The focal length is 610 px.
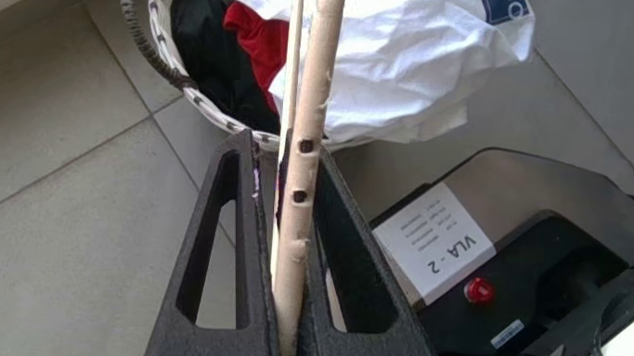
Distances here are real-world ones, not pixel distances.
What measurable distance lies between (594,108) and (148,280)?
763mm

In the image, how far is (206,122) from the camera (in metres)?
0.940

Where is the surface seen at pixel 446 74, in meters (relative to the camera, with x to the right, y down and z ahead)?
(0.114, -0.095, 0.580)

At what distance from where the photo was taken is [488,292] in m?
0.681

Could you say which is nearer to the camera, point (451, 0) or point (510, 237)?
point (451, 0)

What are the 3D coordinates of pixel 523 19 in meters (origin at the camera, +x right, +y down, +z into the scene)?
(0.190, -0.150, 0.612)

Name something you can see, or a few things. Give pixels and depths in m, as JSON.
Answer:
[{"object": "red cloth", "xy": [259, 44], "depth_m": 0.628}]

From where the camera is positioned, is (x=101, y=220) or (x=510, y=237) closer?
(x=510, y=237)

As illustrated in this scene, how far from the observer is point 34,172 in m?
0.871

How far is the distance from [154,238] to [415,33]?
509mm

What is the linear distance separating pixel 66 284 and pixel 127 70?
34.8 cm

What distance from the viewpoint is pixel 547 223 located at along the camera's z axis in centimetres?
72.1

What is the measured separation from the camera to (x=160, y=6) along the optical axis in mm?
631

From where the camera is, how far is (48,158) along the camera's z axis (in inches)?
34.64

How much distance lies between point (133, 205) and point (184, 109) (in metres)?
0.172

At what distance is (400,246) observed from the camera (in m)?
0.679

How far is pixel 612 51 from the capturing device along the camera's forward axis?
3.596ft

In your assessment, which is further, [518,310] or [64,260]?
[64,260]
